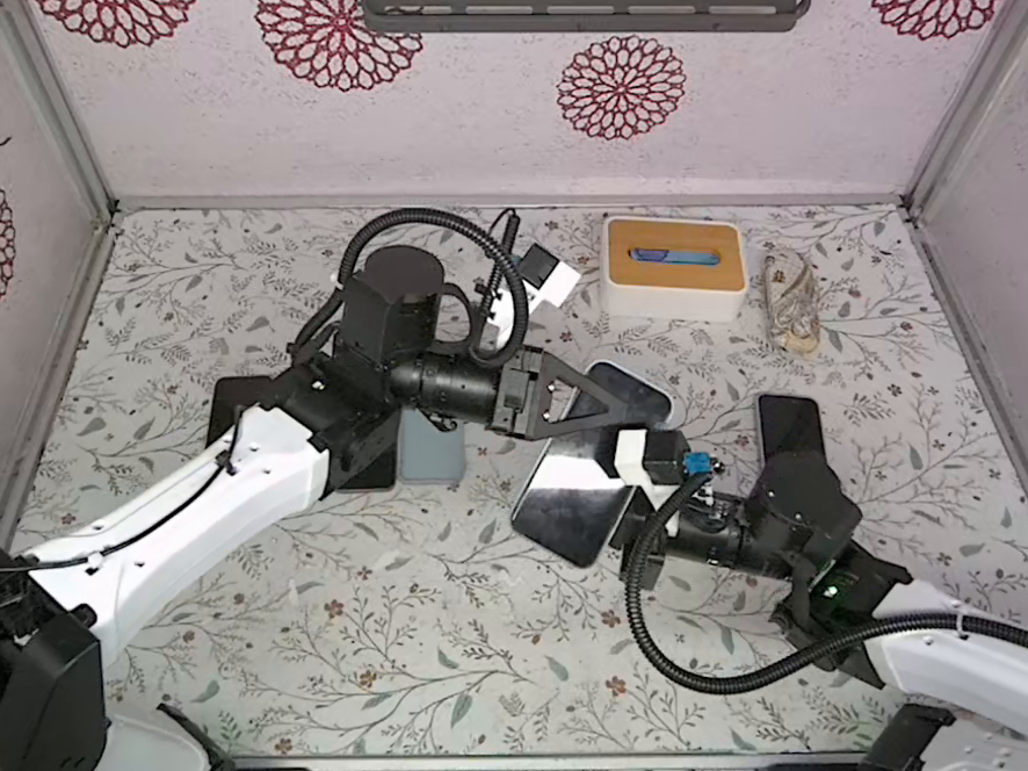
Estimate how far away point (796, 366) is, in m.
1.064
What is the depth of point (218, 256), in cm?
117.5
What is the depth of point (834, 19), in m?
1.062
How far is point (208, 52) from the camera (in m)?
1.083
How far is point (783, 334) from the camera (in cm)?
106.3
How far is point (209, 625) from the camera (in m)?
0.866
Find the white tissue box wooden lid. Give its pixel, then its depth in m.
(652, 268), 1.104 m
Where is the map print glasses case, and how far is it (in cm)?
(789, 286), 110.4 cm
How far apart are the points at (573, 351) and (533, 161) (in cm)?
30.4
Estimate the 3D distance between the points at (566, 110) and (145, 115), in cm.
56.5
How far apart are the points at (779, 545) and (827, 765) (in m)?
0.312
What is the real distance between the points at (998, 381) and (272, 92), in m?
1.014
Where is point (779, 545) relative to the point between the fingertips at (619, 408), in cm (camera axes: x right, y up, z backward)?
10.6, -9.1, 4.8
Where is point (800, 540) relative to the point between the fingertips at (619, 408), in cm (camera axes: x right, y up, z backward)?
11.7, -8.5, 5.8
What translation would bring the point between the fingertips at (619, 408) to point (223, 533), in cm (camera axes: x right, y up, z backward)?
-26.0, -5.3, 15.2
